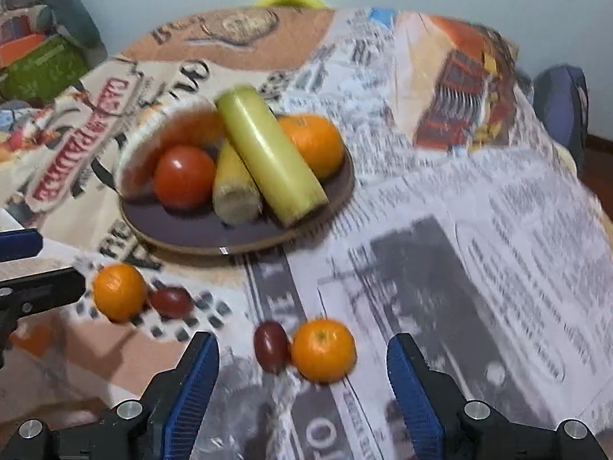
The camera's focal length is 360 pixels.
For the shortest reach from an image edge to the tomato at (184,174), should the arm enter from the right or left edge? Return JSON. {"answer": "left"}
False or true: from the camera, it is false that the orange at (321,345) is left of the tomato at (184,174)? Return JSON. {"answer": "true"}
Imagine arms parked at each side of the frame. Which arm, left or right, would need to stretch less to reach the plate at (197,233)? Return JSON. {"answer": "left"}
